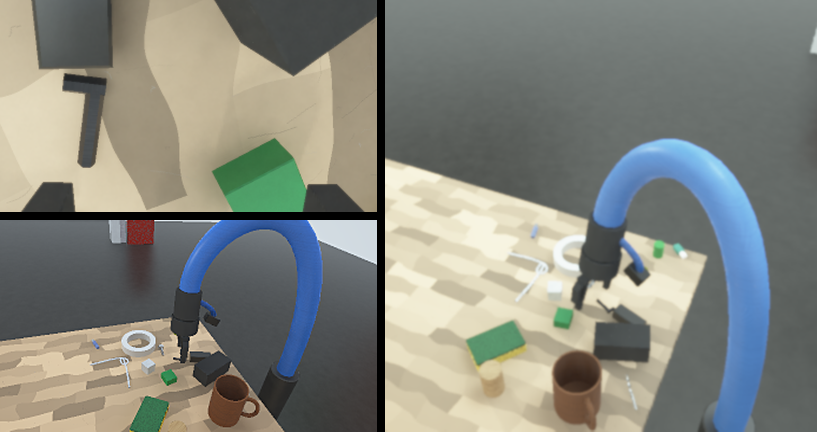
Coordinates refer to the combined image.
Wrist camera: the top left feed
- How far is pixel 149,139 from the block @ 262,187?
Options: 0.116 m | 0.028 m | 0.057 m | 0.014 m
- 0.057 m
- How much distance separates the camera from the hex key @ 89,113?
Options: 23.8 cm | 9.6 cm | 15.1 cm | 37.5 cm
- 15.1 cm
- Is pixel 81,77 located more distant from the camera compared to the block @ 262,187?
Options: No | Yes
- No
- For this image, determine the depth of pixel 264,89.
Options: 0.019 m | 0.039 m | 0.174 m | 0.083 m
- 0.174 m
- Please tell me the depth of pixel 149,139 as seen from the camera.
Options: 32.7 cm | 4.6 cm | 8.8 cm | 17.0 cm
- 17.0 cm
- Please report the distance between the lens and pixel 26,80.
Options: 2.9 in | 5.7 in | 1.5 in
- 5.7 in
